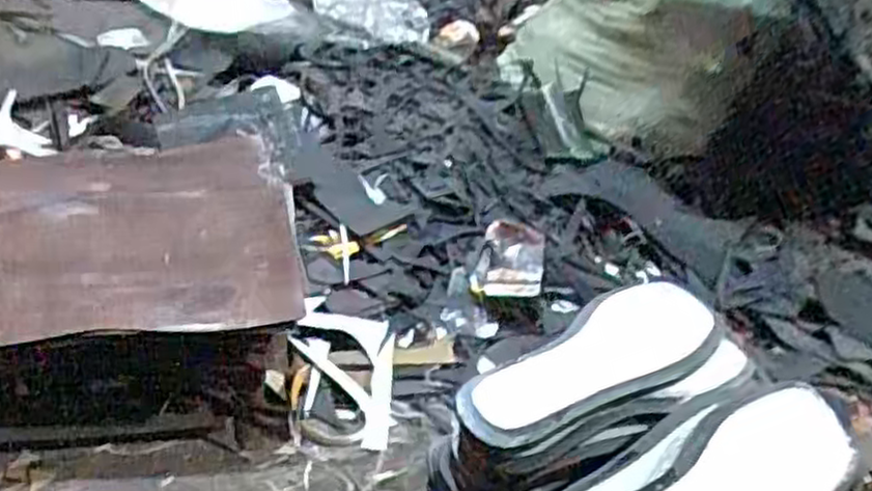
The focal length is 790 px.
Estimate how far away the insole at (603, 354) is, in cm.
57.9
